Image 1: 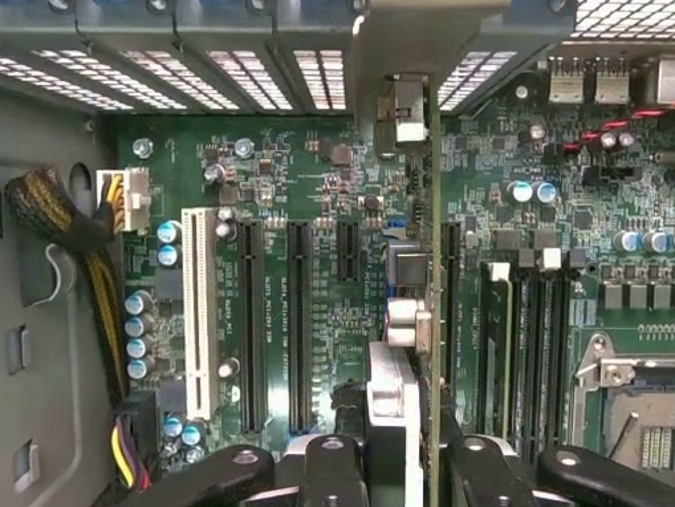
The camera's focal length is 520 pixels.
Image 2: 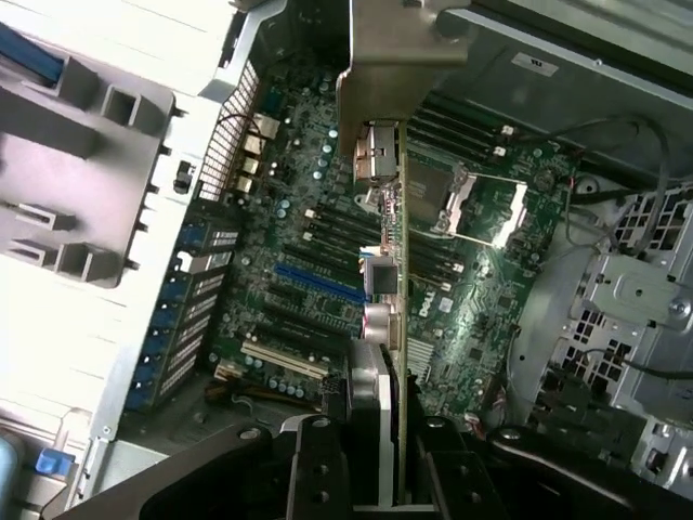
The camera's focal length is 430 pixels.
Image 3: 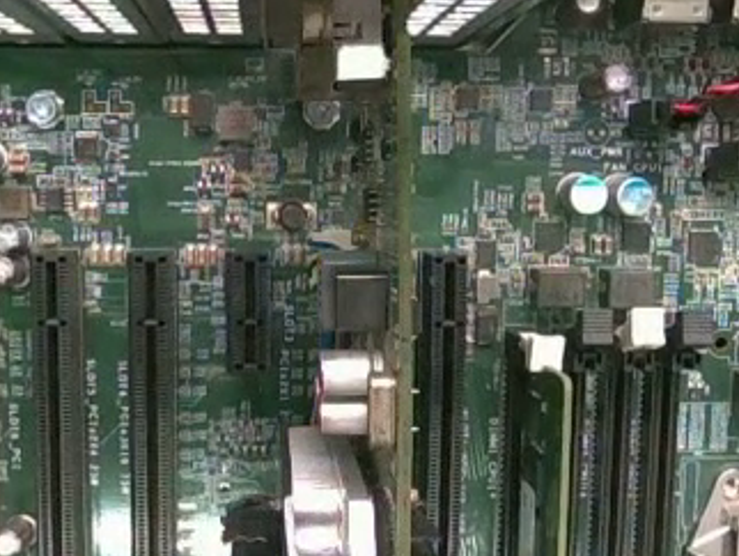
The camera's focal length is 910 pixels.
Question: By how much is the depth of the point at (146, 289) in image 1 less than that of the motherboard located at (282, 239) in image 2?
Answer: 187 millimetres.

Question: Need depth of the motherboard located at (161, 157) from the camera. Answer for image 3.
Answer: 187 millimetres.

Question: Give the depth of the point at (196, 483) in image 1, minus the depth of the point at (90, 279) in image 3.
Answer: -95 millimetres.

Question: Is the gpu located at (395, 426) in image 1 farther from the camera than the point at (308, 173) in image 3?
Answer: No.

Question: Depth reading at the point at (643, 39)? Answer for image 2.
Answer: 267 millimetres.

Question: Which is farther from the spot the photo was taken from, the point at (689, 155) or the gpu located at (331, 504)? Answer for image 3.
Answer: The point at (689, 155).

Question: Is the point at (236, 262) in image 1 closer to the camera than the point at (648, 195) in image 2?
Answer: Yes.

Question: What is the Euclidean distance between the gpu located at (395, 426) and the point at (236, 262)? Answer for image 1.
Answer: 121 millimetres.

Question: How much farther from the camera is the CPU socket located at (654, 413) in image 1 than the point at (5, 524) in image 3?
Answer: 31 millimetres.

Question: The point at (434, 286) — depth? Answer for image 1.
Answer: 123 millimetres.

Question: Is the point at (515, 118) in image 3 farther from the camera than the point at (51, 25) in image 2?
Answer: No.

